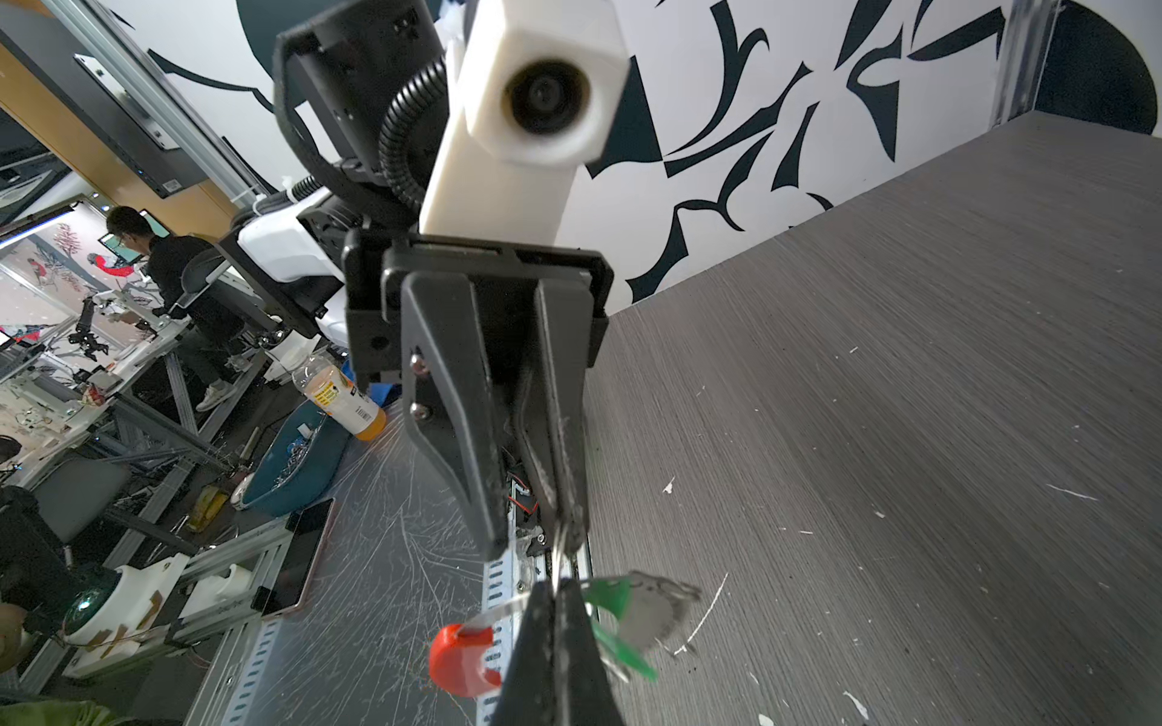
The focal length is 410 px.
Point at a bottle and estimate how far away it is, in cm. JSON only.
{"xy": [316, 376], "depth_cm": 68.5}
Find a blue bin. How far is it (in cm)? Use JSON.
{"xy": [308, 482], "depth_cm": 68.9}
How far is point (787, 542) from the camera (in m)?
0.354
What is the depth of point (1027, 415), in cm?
33.4
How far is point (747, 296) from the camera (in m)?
0.565
